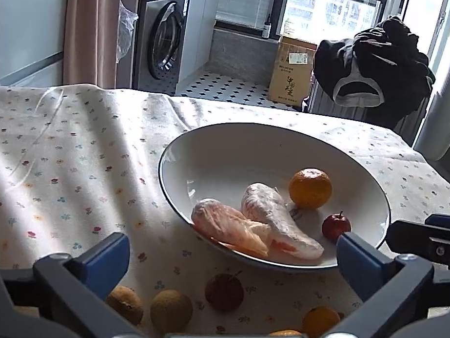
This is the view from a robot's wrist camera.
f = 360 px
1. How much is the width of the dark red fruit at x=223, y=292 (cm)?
2.7 cm
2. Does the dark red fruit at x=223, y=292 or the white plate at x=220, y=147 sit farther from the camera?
The white plate
